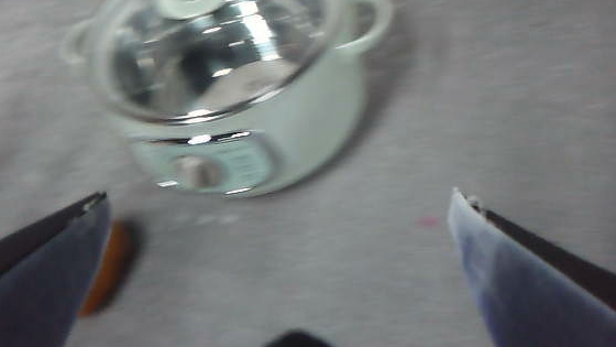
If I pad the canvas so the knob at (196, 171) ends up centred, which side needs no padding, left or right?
Right.
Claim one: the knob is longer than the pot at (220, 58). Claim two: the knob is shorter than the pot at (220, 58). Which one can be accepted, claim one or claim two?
Claim two.
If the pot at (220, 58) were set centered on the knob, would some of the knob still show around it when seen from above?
No.
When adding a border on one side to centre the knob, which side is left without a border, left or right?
Right.
